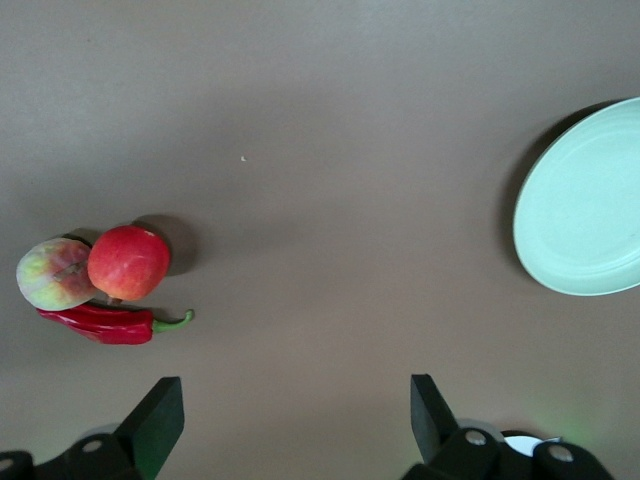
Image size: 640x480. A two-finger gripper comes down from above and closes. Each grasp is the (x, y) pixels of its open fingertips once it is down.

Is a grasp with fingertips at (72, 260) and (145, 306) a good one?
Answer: No

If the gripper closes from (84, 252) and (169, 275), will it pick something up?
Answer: Yes

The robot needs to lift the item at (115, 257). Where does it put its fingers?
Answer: [[91, 233], [165, 285]]

